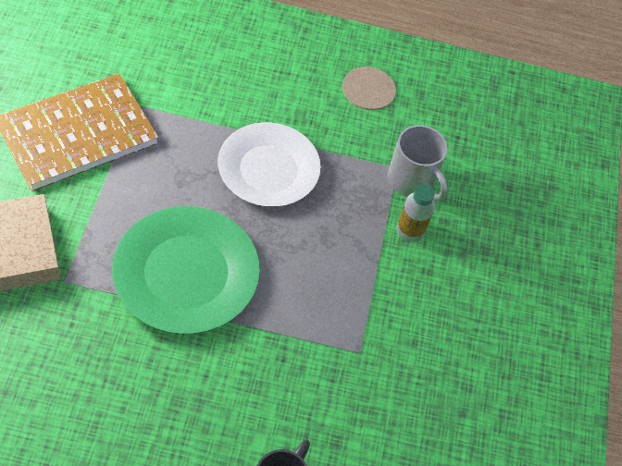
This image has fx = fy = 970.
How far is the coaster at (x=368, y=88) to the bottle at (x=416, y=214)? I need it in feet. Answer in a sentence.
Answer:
Measured point to point, the coaster at (x=368, y=88) and the bottle at (x=416, y=214) are 1.0 ft apart.
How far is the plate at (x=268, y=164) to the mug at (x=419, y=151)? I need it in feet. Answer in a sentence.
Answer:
Measured point to point, the plate at (x=268, y=164) and the mug at (x=419, y=151) are 0.8 ft apart.
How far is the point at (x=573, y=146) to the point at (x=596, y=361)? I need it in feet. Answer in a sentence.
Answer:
Measured point to point, the point at (x=573, y=146) and the point at (x=596, y=361) are 1.3 ft apart.
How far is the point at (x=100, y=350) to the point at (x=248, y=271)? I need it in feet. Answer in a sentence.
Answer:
Measured point to point, the point at (x=100, y=350) and the point at (x=248, y=271) are 0.8 ft apart.
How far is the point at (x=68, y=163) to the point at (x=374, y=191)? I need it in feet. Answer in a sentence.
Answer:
Measured point to point, the point at (x=68, y=163) and the point at (x=374, y=191) are 1.6 ft apart.
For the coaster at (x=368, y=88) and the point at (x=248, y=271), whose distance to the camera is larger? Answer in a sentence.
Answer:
Comparing the coaster at (x=368, y=88) with the point at (x=248, y=271), the object at greater depth is the coaster at (x=368, y=88).
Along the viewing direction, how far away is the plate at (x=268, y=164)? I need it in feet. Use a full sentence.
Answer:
The distance between the camera and the plate at (x=268, y=164) comes out to 5.1 ft.
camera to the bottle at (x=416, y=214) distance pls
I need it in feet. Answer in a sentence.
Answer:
The camera sees the bottle at (x=416, y=214) at a depth of 4.7 ft.
